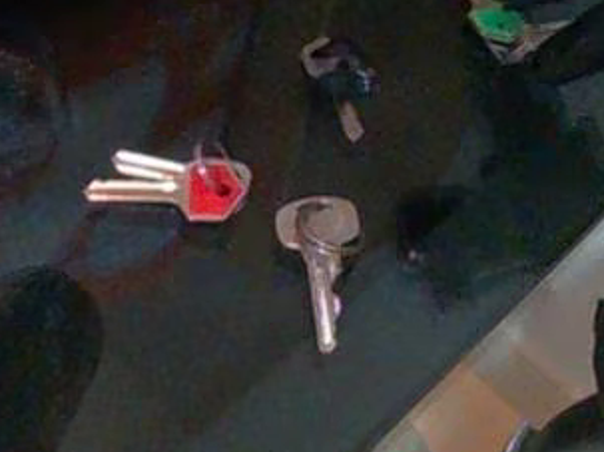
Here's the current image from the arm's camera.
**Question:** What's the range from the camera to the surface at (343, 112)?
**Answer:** Approximately 29.4 cm.

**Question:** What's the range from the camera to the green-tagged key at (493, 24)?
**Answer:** Approximately 31.9 cm.

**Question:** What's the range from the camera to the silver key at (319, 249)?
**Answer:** Approximately 25.8 cm.

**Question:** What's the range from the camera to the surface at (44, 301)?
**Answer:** Approximately 8.8 cm.

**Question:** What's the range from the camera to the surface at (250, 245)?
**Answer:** Approximately 26.2 cm.

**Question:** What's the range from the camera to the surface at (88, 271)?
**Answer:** Approximately 25.0 cm.

